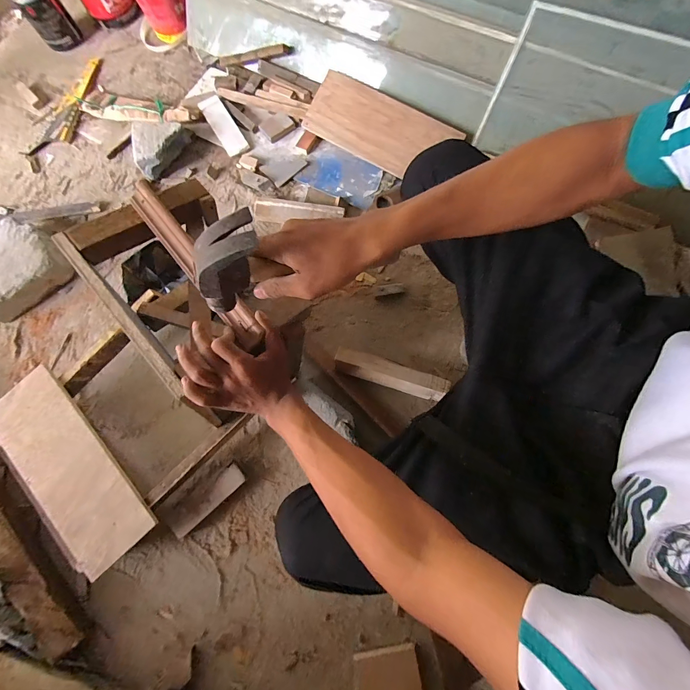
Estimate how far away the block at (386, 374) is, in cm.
69.1
